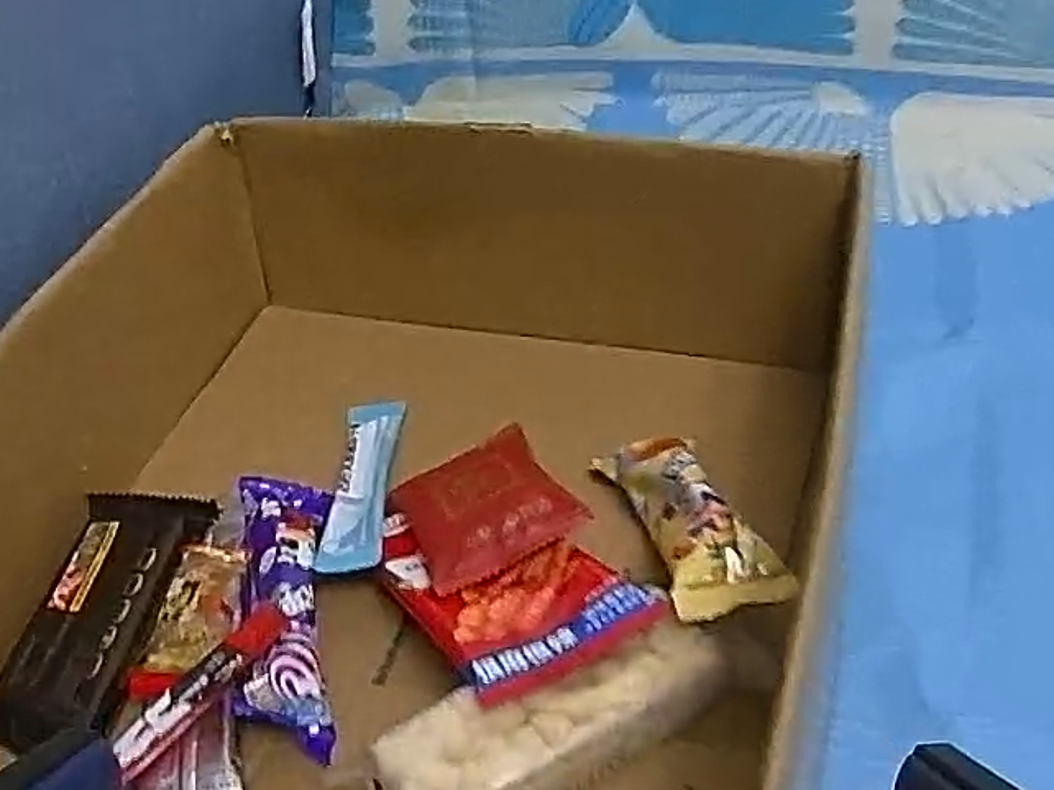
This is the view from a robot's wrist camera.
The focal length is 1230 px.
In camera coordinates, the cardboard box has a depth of 0.514 m.
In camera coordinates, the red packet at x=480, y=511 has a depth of 0.408 m.
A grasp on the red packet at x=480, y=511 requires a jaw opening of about 0.050 m.
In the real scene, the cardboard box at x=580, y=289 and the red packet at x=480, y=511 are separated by 0.143 m, point to point.
